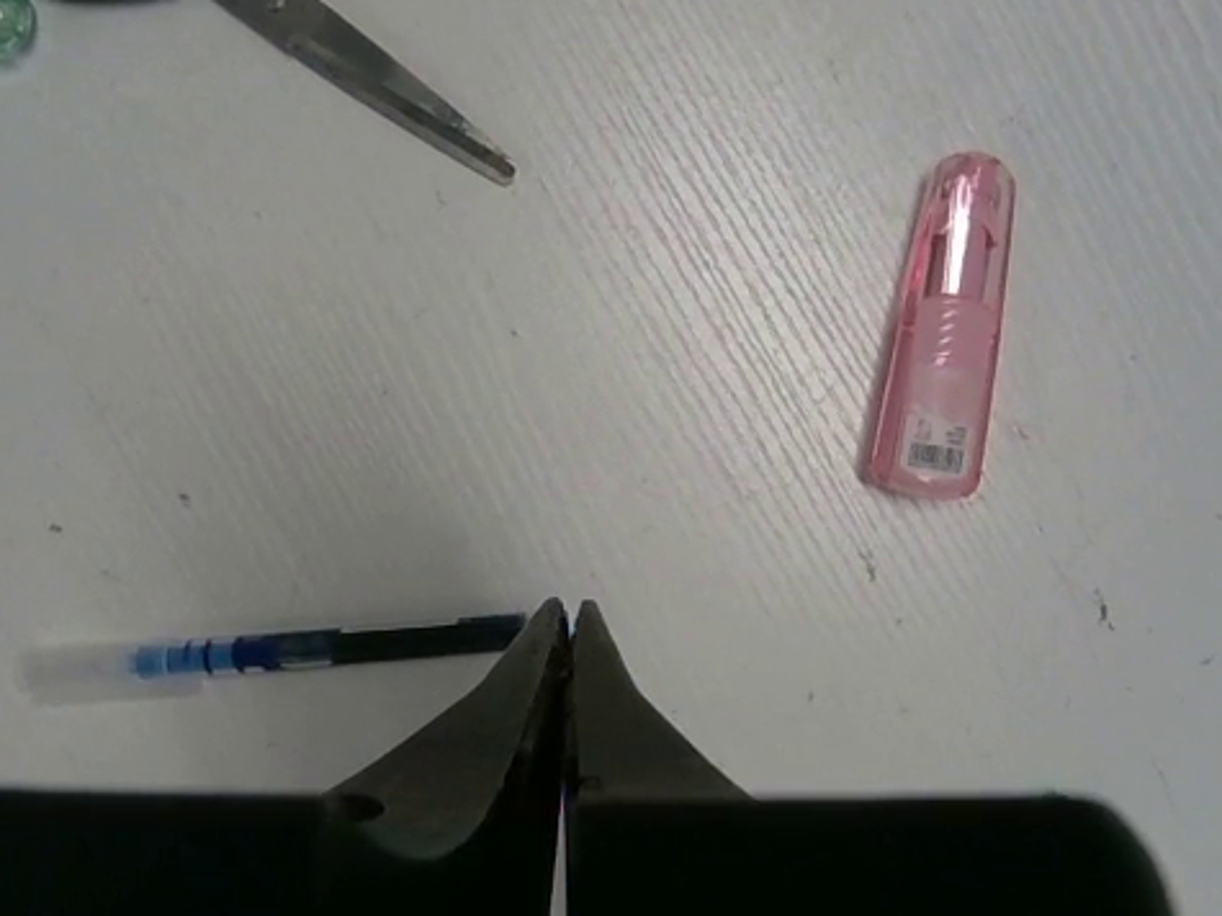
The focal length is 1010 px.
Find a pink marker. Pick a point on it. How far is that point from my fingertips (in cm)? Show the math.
Where the fingertips would meet: pixel (567, 624), depth ~ 14.9 cm
Pink marker: pixel (945, 353), depth ~ 24.4 cm
Forward = object depth - fingertip depth = 24.4 - 14.9 = 9.5 cm
Right of the fingertips ~ 8.8 cm
Down from the fingertips ~ -5.5 cm
Distance = sqrt(forward**2 + right**2 + down**2) = sqrt(9.5**2 + 8.8**2 + (-5.5)**2) = 14.1 cm
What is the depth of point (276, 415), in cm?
25.9
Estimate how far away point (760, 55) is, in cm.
25.2
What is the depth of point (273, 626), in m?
0.26
